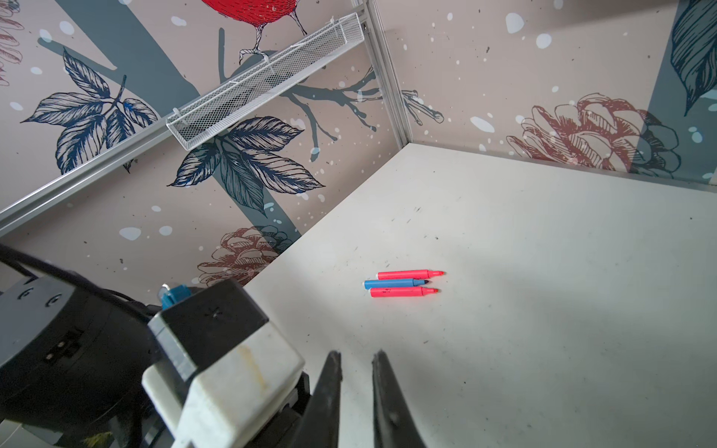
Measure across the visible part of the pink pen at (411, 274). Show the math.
Physical size ≈ 11.8 cm
Opposite edges: (377, 275), (444, 274)
Size in pixels = √((444 − 377)² + (275 − 274)²) = 67 px
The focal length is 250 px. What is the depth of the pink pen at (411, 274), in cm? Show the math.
Distance = focal length × physical size ÷ size in pixels = 250 × 11.8 ÷ 67 = 44.0 cm
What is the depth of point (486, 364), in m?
0.32
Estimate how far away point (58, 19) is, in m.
0.41
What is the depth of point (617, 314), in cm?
30.4
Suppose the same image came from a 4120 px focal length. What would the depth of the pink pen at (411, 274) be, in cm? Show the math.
Distance = focal length × physical size ÷ size in pixels = 4120 × 11.8 ÷ 67 = 725.6 cm
